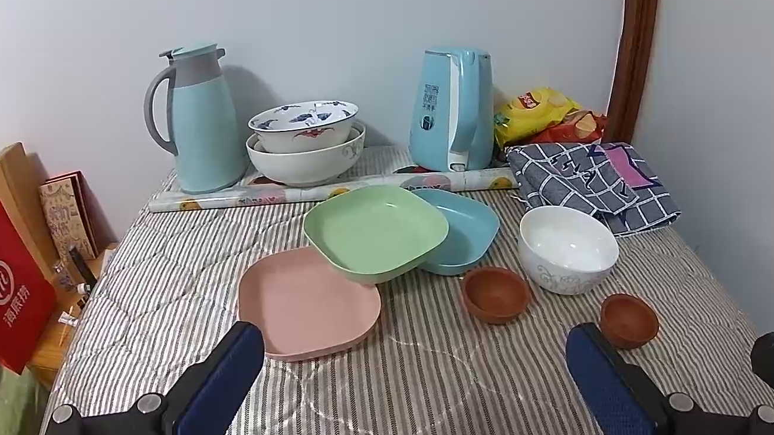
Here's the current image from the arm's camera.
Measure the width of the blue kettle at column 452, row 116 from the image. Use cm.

roughly 12.9 cm

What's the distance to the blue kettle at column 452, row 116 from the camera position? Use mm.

536 mm from the camera.

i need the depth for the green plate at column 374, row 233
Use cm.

42.3 cm.

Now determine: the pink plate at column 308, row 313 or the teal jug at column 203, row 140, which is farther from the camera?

That's the teal jug.

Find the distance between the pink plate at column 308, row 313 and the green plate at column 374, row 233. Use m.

Estimated: 0.121 m.

